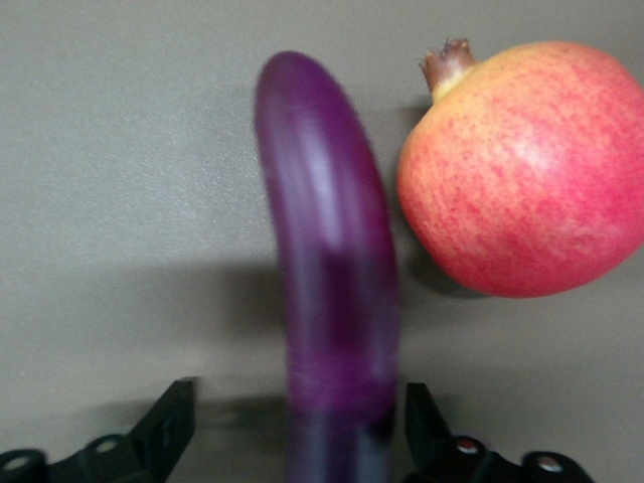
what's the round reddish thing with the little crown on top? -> It's a pomegranate.
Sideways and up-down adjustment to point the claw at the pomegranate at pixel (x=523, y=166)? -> 2 in to the right; 3 in up.
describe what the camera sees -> A long purple eggplant and a reddish pomegranate are on a plain grey surface, with two black gripper fingers at the bottom edge.
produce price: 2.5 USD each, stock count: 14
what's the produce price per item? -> 2.5 USD each
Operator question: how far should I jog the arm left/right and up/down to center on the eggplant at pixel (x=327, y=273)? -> 0 in to the right; 2 in up.
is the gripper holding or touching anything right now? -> A long purple eggplant sits between the open jaws, but there's no clear sign they're gripping it.
